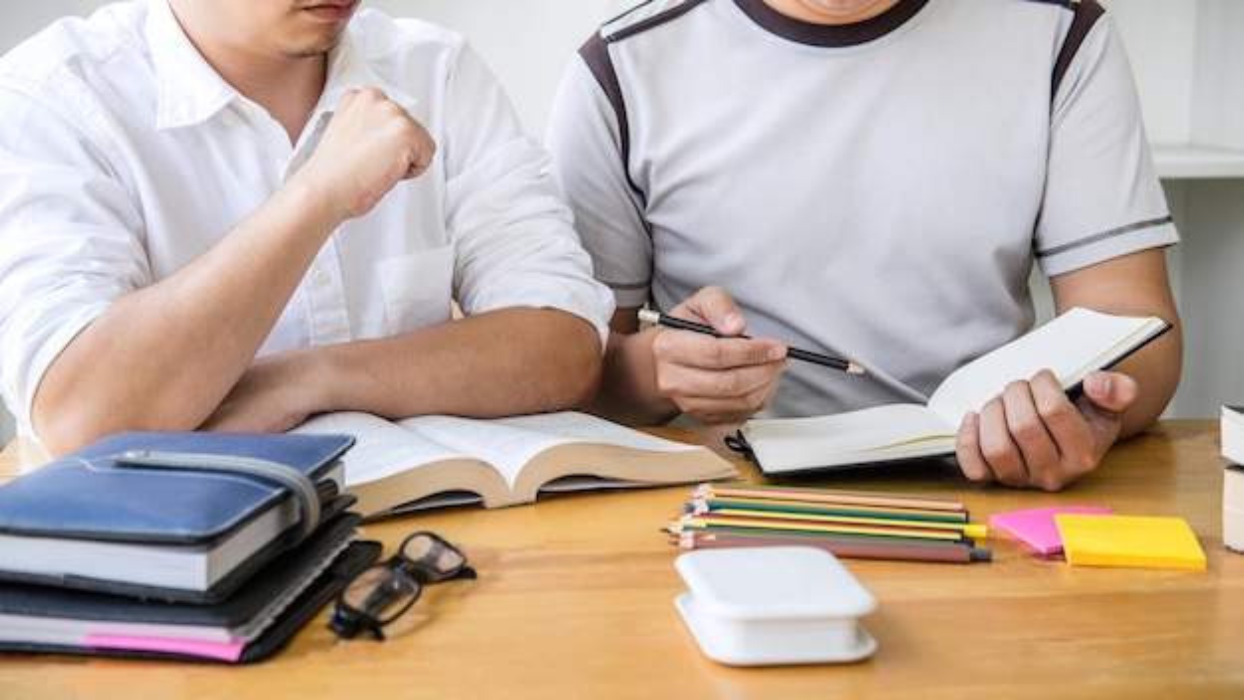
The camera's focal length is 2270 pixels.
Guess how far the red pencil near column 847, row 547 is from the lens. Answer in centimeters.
126.2 cm
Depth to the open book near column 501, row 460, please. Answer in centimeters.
138.0 cm
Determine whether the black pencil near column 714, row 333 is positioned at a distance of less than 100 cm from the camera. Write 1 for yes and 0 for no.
0
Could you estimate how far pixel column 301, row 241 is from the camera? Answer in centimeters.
145.2 cm
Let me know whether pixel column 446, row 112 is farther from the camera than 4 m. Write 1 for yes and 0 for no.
0
